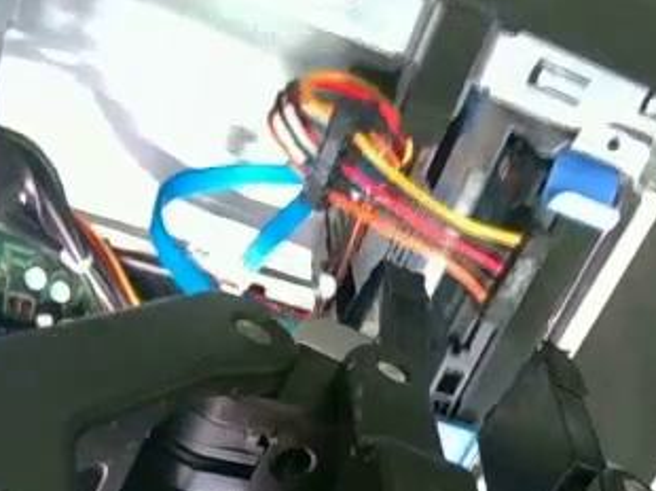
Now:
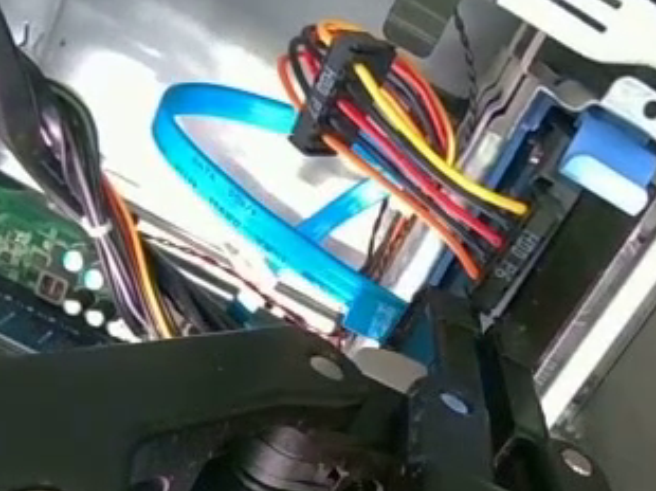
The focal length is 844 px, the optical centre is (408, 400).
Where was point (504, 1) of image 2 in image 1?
[494, 90]
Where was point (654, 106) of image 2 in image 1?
[615, 142]
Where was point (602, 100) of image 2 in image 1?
[573, 143]
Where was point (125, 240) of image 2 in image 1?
[106, 265]
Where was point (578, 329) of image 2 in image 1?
[564, 315]
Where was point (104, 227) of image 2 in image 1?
[87, 260]
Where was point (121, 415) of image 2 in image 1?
on the gripper
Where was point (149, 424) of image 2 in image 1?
on the gripper
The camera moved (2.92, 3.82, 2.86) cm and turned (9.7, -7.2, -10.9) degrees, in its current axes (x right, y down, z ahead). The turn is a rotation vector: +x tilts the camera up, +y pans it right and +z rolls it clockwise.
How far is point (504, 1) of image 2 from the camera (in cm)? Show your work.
Match in image 1: (494, 90)
Lens distortion: small
Corrected for the turn = (494, 90) rotated by (-9.7, 7.2, 10.9) degrees = (640, 269)
Shift in y = 269 − 1 = 268 px
Pixels from centre = 269 − 400 = -131 px
Depth = (focal length × move down − pixels from centre × move ahead) ÷ shift = (844 × 3.82 − (-131) × 2.86) ÷ 268 = (3224.08 − (-374.66)) ÷ 268 = 3598.74 ÷ 268 = 13.4 cm
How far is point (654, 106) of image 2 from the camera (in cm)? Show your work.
Match in image 1: (615, 142)
Lens distortion: small
Corrected for the turn = (615, 142) rotated by (-9.7, 7.2, 10.9) degrees = (755, 337)
Shift in y = 337 − 106 = 231 px
Pixels from centre = 337 − 400 = -63 px
Depth = (focal length × move down − pixels from centre × move ahead) ÷ shift = (844 × 3.82 − (-63) × 2.86) ÷ 231 = (3224.08 − (-180.18)) ÷ 231 = 3404.26 ÷ 231 = 14.7 cm
